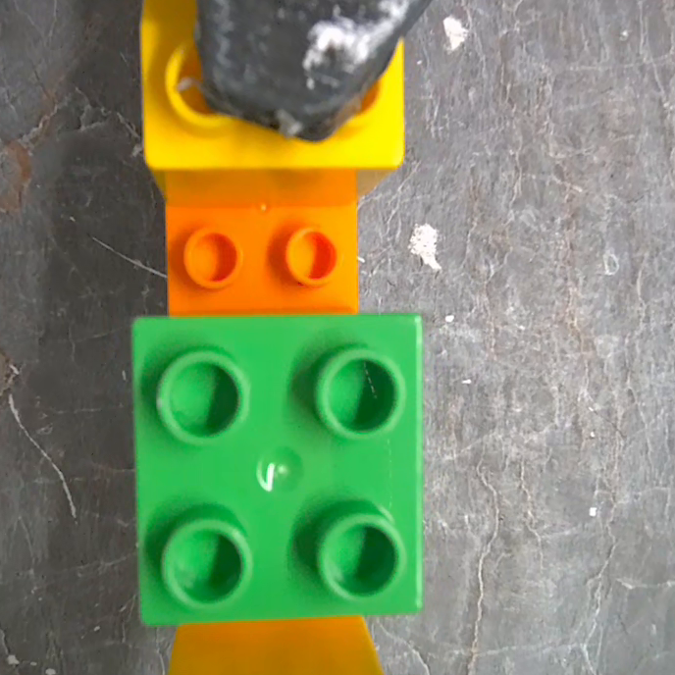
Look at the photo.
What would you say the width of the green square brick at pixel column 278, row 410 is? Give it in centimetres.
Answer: 3.4 centimetres
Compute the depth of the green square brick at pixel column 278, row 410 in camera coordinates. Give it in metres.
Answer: 0.079 metres
